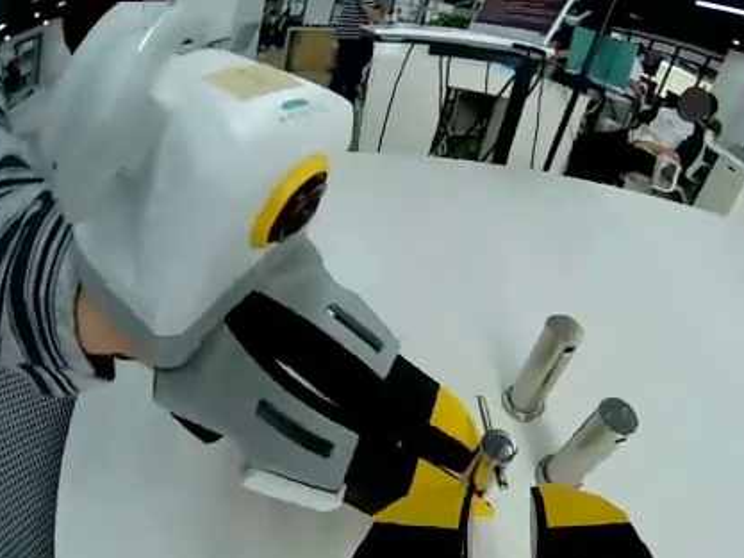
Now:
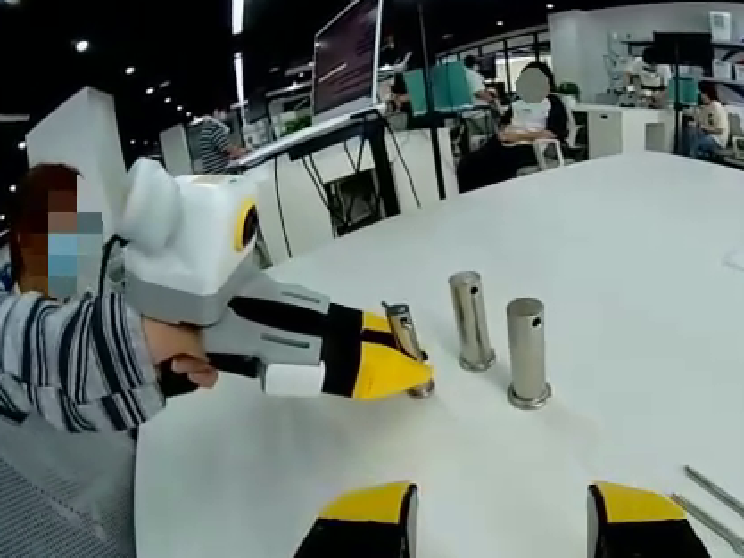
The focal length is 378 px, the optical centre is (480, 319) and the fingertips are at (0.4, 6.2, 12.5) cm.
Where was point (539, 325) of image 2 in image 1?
[620, 443]
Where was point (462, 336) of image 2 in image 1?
[526, 377]
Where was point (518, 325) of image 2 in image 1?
[602, 433]
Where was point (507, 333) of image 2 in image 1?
[585, 425]
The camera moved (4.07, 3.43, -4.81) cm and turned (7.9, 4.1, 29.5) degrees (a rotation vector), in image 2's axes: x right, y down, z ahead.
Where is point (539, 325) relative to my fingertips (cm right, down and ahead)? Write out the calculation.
In image 1: (620, 443)
Lens distortion: too large to triangulate
Depth by eye: about 19.1 cm
Right of the camera = (x - centre x) * depth / focal length = (539 - 480) * 19.1 / 378 = 3.0 cm
Down from the camera = (y - centre y) * depth / focal length = (325 - 319) * 19.1 / 378 = 0.3 cm
Offset = (right, down, depth) - fingertips = (3.0, 0.3, 19.1) - (0.4, 6.2, 12.5) = (2.6, -5.9, 6.6) cm
Is that point where the fingertips would close? no
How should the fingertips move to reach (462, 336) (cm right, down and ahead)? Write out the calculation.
In image 1: (526, 377)
Lens distortion: small
Corrected for the turn = (526, 377) rotated by (-7.9, -4.1, -29.5) degrees = (537, 404)
Parallax in x = 537 - 462 = 75 px
Pixels from centre = 537 - 480 = 57 px
Depth = (focal length * move right - pixels from centre * move ahead) / parallax = (378 * 4.07 - 57 * (-4.81)) / 75 = (1538.46 - (-274.17)) / 75 = 1812.63 / 75 = 24.2 cm
Right of the camera = (x - centre x) * depth / focal length = (462 - 480) * 24.2 / 378 = -1.2 cm
Down from the camera = (y - centre y) * depth / focal length = (336 - 319) * 24.2 / 378 = 1.1 cm
Offset = (right, down, depth) - fingertips = (-1.2, 1.1, 24.2) - (0.4, 6.2, 12.5) = (-1.6, -5.1, 11.7) cm
Is that point where the fingertips would close? no
